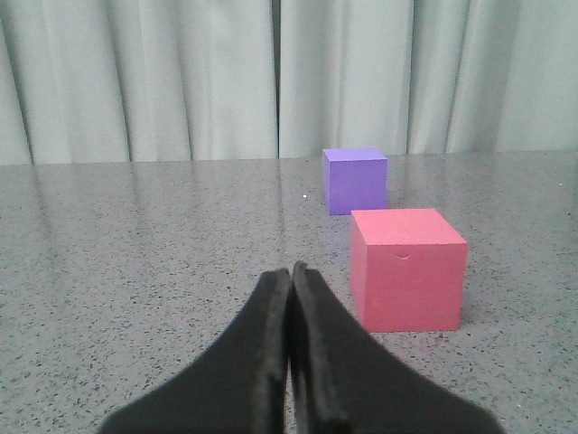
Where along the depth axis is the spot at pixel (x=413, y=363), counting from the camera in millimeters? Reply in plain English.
Approximately 248 mm.
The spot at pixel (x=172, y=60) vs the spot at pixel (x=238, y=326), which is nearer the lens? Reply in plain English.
The spot at pixel (x=238, y=326), I think.
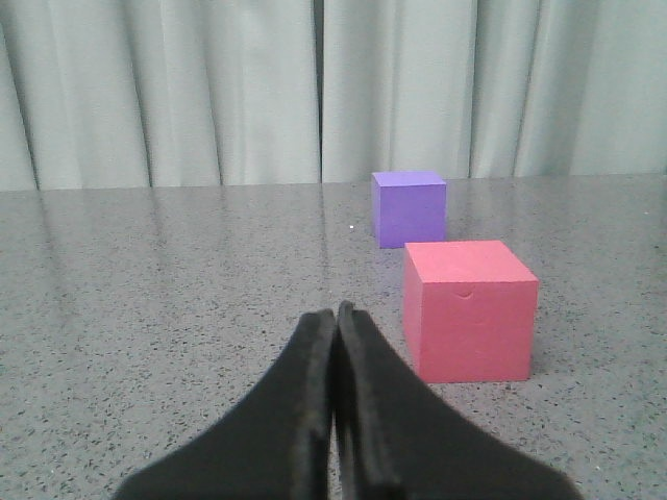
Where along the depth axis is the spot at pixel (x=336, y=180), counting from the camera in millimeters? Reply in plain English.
Approximately 719 mm.
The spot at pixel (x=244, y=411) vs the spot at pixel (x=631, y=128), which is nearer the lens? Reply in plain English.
The spot at pixel (x=244, y=411), I think.
